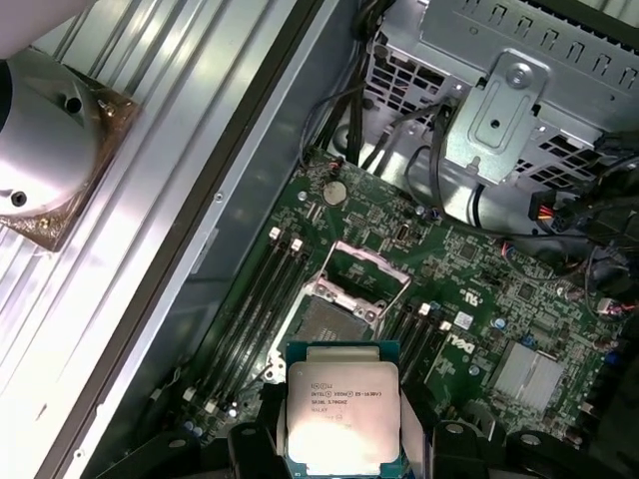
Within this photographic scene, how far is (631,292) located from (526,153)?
14.9 centimetres

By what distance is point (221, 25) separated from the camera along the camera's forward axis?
378mm

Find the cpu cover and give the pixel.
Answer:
[371, 261]

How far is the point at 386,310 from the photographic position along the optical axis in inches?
12.00

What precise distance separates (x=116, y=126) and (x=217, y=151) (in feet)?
0.758

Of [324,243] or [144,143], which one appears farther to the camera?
[144,143]

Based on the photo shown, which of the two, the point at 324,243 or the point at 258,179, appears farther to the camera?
the point at 324,243

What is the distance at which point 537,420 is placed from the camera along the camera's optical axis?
321 mm

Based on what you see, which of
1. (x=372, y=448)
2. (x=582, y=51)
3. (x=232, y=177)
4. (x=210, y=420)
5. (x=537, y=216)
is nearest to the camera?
(x=372, y=448)

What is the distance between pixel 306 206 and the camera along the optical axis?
1.116 feet

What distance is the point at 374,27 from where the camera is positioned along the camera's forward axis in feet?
0.920

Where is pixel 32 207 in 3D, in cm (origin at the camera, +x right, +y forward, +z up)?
(-25.1, 34.2, 3.3)

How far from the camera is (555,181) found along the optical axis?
12.75 inches

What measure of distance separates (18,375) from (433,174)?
0.406 m

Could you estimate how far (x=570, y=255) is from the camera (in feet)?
1.082

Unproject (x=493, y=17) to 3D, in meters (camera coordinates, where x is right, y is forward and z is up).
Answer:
(0.118, 0.263, 0.153)

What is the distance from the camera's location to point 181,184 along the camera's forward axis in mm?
369

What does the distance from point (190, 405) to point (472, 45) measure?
34.9 centimetres
